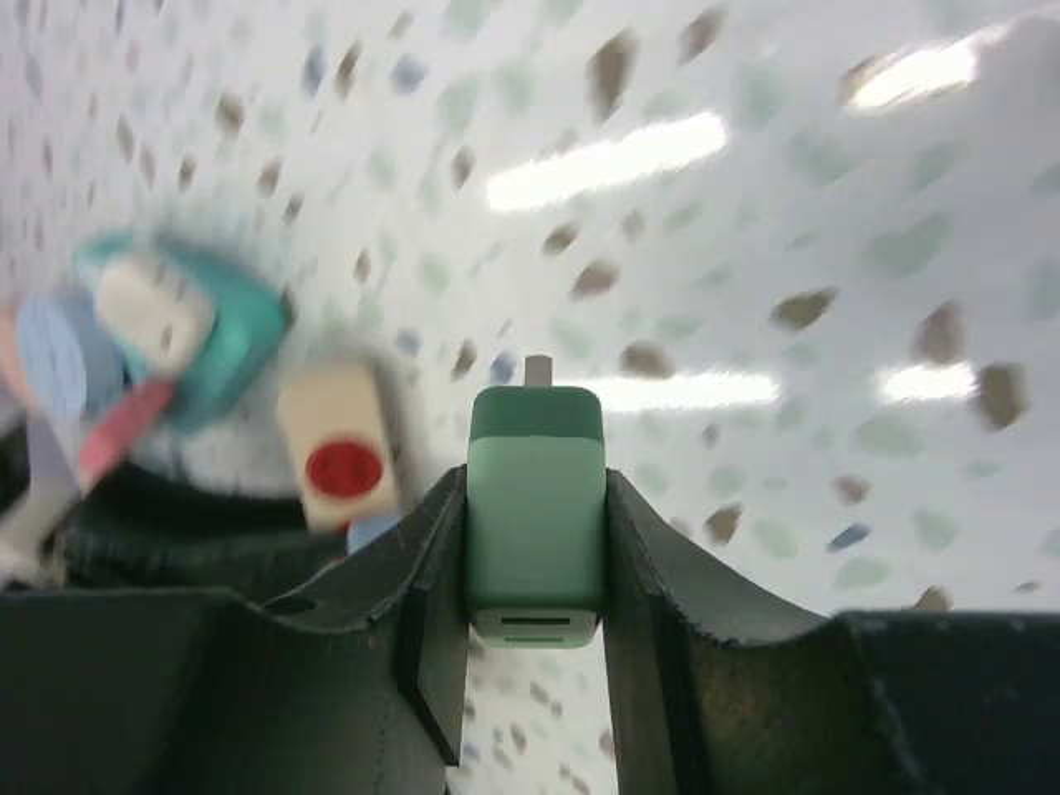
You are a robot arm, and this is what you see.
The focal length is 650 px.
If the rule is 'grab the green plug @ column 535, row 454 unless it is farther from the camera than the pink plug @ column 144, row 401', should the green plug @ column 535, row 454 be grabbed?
Yes.
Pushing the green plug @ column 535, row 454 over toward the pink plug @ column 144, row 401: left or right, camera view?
Left.
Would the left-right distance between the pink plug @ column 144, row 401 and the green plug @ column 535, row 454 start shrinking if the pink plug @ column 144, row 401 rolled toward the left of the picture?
No.
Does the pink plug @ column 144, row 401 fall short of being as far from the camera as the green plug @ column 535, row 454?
No.
